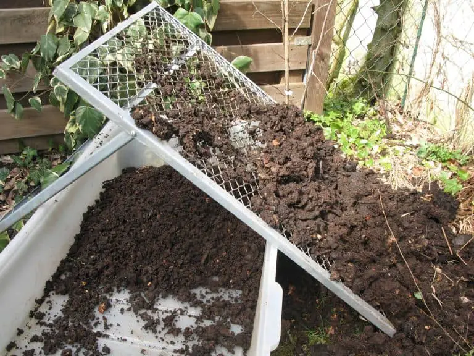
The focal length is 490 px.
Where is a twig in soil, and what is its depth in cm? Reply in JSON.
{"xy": [414, 280], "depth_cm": 108.0}
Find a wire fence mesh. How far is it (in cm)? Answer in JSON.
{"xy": [179, 88], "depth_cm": 117.2}
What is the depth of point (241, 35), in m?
1.676
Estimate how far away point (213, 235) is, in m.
1.267
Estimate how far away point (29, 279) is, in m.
1.106
